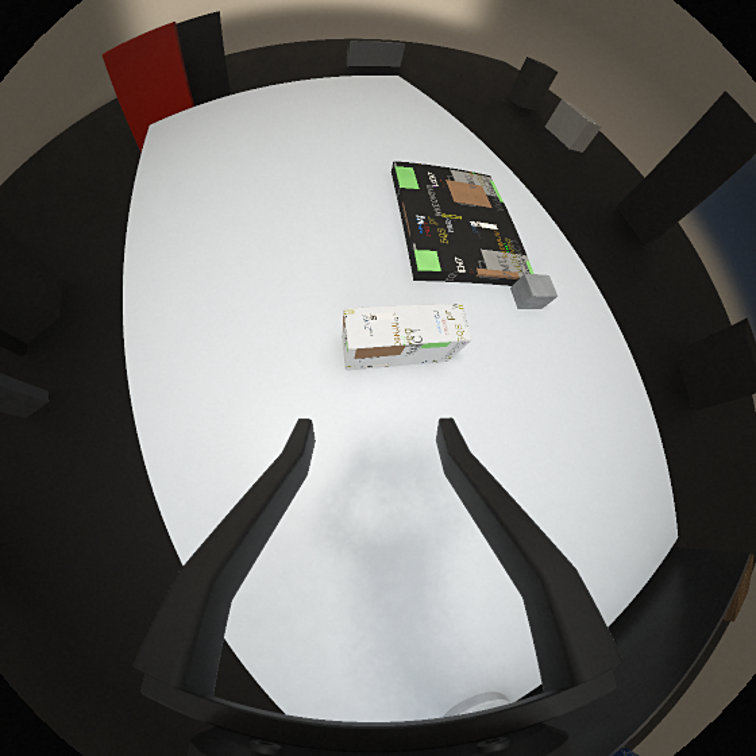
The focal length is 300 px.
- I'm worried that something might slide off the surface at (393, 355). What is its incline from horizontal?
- roughly 90 degrees
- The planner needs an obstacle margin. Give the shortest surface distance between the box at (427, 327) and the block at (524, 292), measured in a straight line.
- roughly 0.107 meters
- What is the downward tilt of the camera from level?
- roughly 73 degrees
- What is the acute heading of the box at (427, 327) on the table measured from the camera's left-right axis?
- roughly 8 degrees
